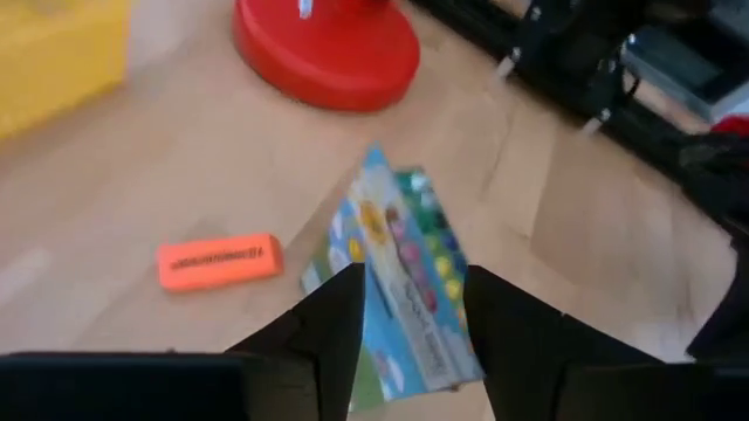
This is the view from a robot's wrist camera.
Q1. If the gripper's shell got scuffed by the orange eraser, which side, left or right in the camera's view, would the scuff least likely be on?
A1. right

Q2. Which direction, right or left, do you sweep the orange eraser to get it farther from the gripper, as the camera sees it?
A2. left

